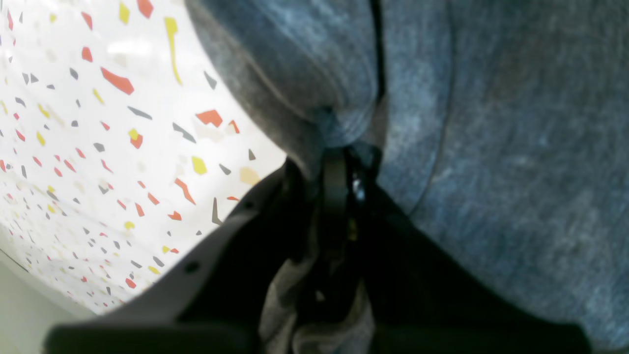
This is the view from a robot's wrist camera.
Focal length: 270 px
depth at pixel [183, 246] = 215 mm
distance from camera to pixel [160, 42] = 128 mm
pixel [541, 138] depth (from camera) = 92 mm
distance camera to pixel [586, 203] = 98 mm
